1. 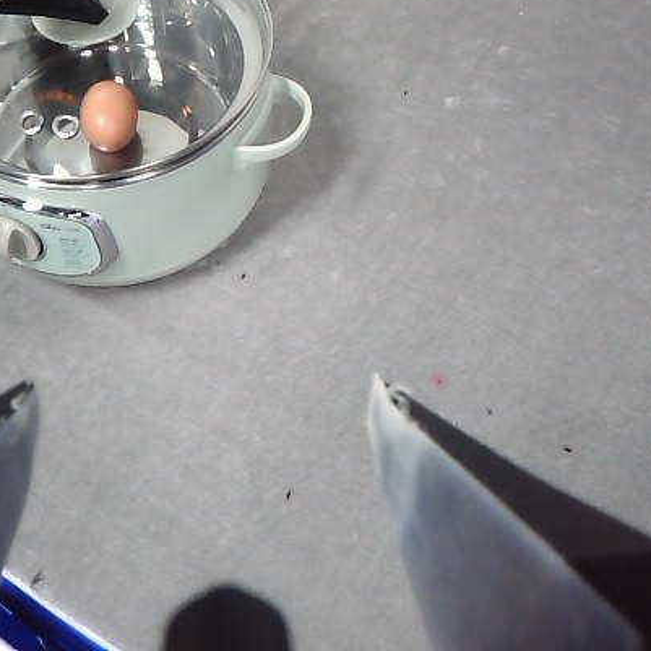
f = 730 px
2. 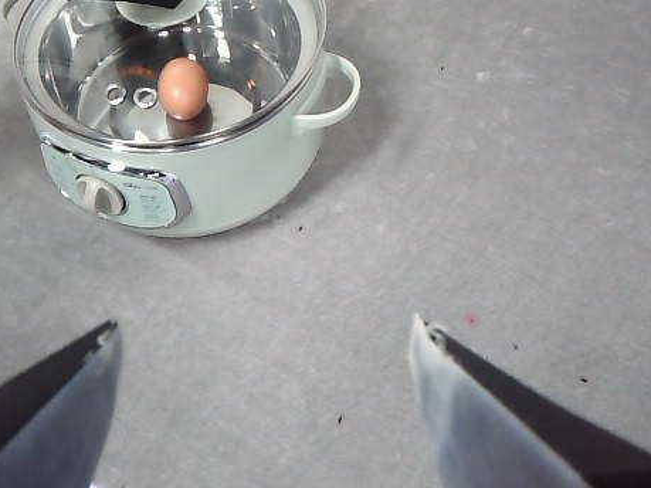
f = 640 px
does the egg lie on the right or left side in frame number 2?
left
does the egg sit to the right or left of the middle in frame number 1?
left
